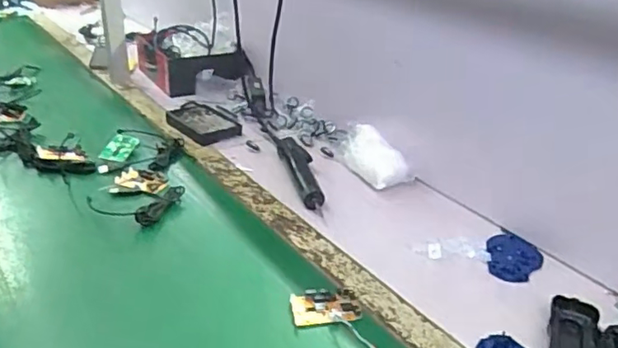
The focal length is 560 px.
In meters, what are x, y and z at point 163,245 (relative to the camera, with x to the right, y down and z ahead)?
(-0.201, 0.099, 0.780)

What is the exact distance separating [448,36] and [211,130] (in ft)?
1.570

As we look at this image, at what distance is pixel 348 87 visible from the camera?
135.7 centimetres

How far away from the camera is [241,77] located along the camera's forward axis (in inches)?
50.60

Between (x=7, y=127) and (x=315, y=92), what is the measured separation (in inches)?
27.29

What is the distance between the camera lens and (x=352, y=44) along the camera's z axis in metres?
1.275

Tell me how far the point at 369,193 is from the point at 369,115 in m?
0.452

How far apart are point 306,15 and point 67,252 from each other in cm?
78.2

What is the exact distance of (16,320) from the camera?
0.656 metres

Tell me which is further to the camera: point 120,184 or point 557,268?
point 120,184

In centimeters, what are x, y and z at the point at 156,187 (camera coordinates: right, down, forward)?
(-24.6, 2.2, 91.4)

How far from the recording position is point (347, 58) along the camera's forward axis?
4.293 feet

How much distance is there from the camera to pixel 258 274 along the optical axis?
0.718 m

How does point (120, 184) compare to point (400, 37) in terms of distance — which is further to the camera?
point (400, 37)

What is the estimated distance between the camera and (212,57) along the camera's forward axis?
4.462ft

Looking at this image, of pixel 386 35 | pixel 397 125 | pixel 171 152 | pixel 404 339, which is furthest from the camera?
pixel 397 125

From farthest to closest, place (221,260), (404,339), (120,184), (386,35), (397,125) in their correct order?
(397,125), (386,35), (120,184), (221,260), (404,339)

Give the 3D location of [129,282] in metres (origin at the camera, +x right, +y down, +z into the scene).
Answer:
(-0.226, 0.137, 0.712)

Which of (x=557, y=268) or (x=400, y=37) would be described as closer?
(x=557, y=268)

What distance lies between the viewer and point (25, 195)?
91.3 centimetres

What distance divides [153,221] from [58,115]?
597 millimetres

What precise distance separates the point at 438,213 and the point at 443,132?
0.369 m

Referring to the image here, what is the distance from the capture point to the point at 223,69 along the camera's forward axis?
1.317 meters
